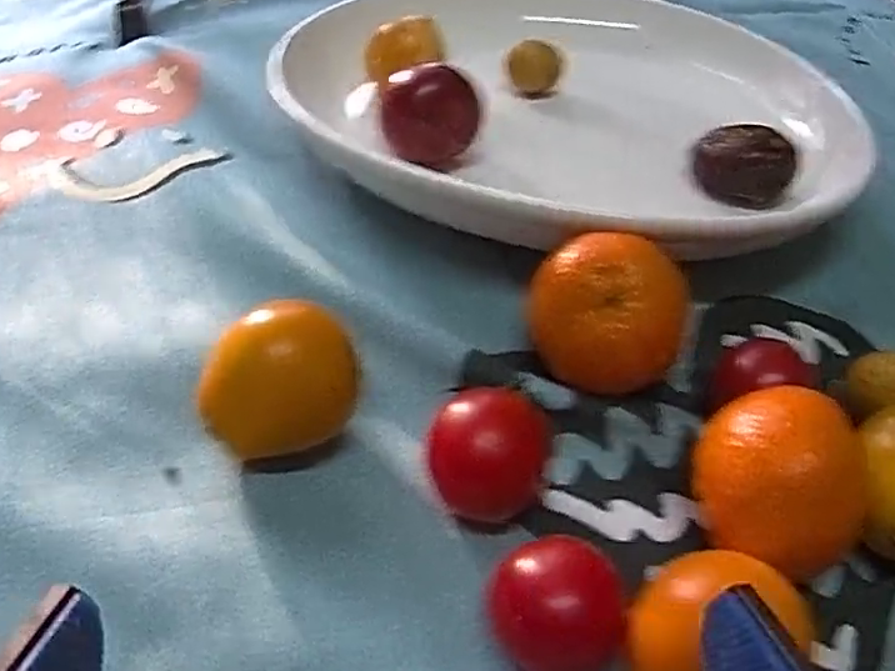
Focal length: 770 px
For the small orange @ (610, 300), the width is 0.04 m.
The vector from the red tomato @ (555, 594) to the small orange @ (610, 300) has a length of 0.08 m.
